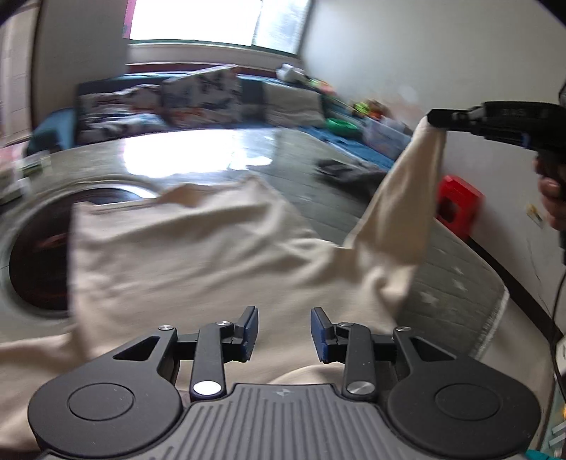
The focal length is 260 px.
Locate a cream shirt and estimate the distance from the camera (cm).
[198, 255], 25 cm
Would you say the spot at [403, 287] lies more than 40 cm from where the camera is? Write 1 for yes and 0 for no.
0
